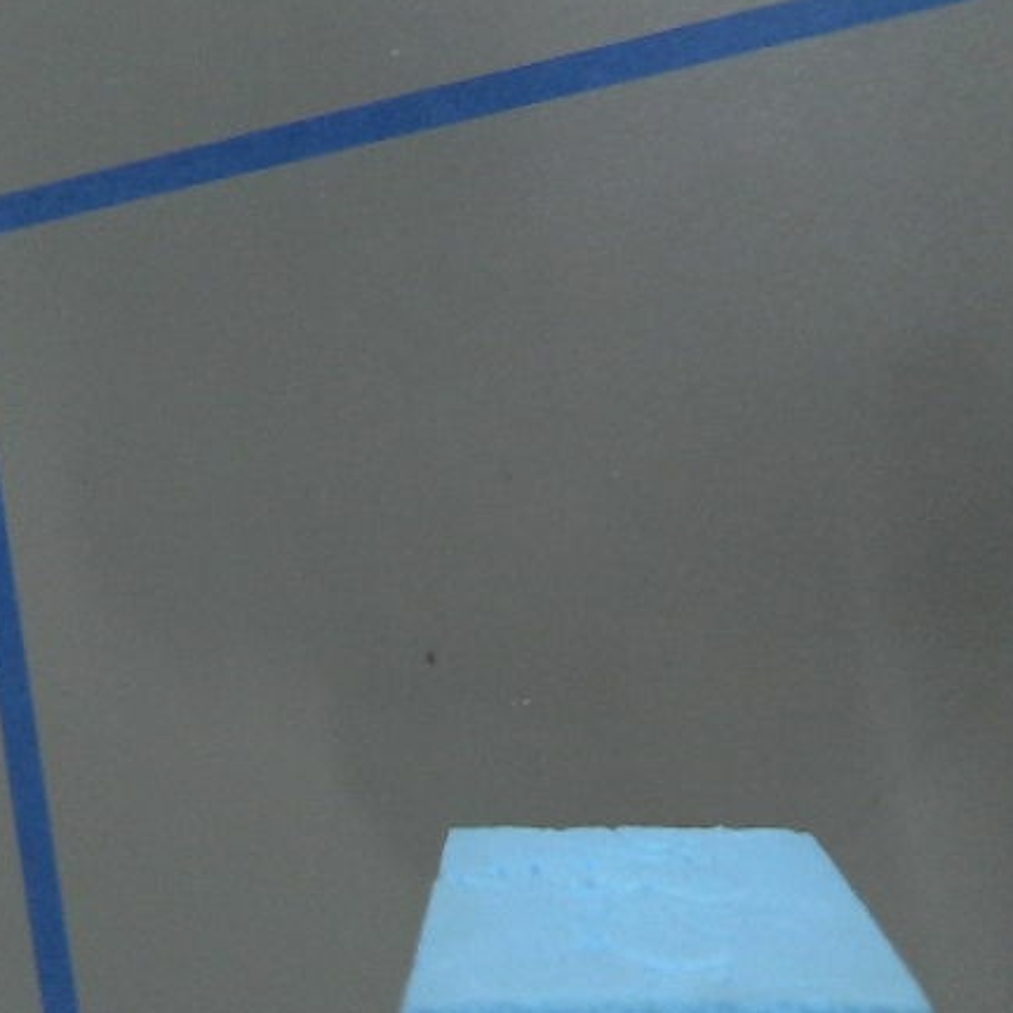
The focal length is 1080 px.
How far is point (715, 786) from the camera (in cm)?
25.9
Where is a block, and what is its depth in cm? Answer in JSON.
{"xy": [579, 943], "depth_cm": 11.0}
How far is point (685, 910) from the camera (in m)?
0.119
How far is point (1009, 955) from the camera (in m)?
0.248
